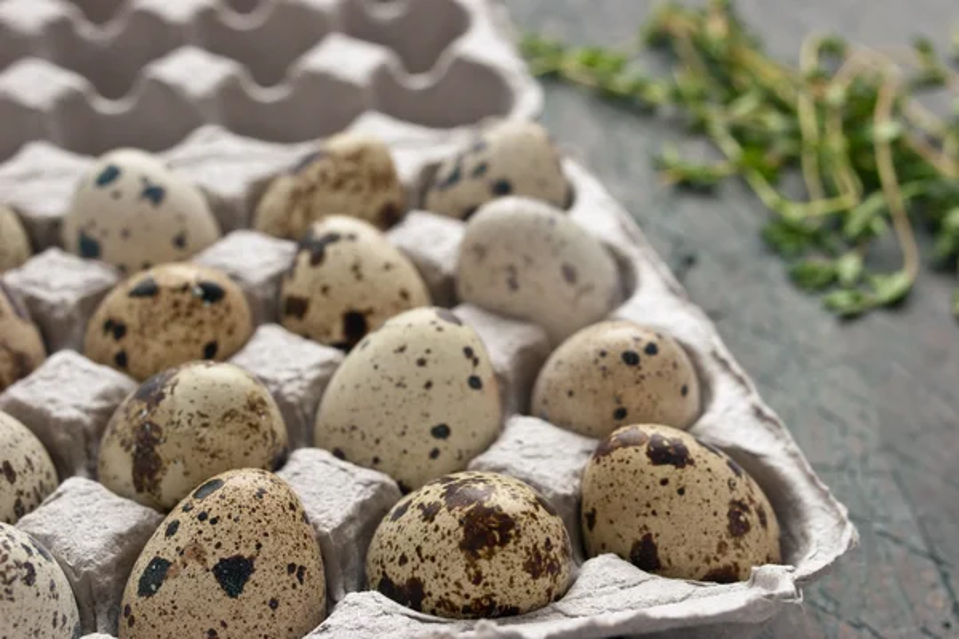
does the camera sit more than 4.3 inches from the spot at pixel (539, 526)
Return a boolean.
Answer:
true
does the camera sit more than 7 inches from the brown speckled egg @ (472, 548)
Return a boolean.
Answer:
true
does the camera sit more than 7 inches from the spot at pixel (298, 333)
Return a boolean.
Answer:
true
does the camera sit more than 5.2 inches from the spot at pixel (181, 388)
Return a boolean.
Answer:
true
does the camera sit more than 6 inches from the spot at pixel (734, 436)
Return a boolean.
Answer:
true
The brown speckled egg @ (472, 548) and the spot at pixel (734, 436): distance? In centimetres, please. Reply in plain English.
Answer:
The distance from the brown speckled egg @ (472, 548) to the spot at pixel (734, 436) is 5.4 centimetres.
